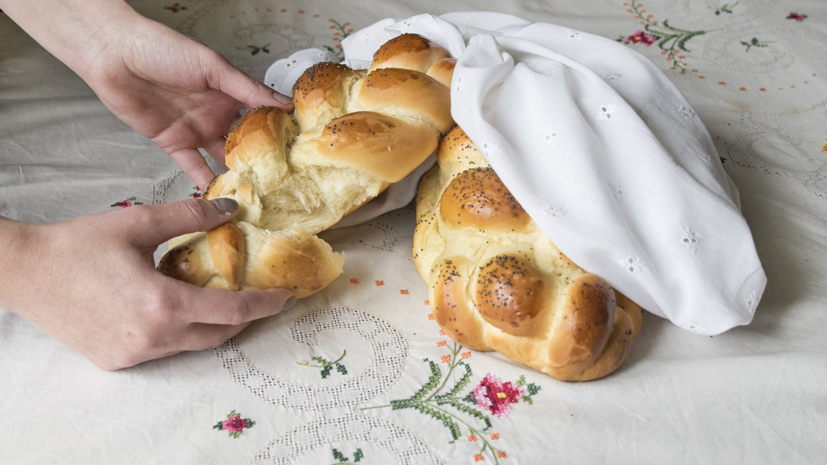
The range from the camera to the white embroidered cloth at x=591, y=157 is 23.1 in.
